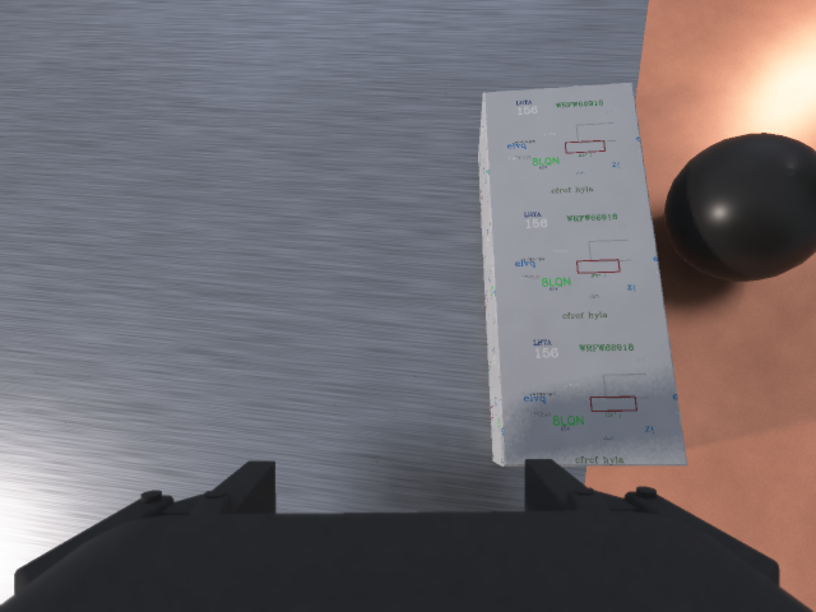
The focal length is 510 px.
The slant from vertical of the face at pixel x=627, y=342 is 90 degrees.
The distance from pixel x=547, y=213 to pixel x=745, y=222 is 3 inches.
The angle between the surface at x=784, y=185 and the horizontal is 10 degrees.
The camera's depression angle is 74 degrees.
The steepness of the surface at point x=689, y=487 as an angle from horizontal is 0 degrees.
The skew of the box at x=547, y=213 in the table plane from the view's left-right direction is 90 degrees.
